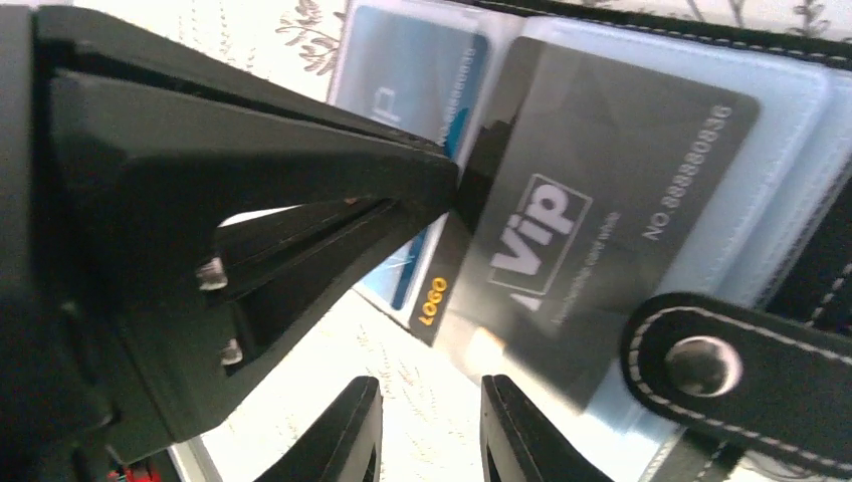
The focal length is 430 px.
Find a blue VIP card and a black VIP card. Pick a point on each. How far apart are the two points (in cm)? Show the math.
Blue VIP card: at (412, 64), depth ≈ 12.8 cm
Black VIP card: at (611, 138), depth ≈ 9.1 cm
Difference in the image plane ≈ 5.3 cm
Depth difference = 12.8 − 9.1 = 3.7 cm
Straight-line distance = √(difference in the image plane² + depth difference²) = √(5.3² + 3.7²) = 6.5 cm
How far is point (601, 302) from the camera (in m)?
0.10
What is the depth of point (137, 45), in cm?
7.3
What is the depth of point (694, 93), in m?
0.08
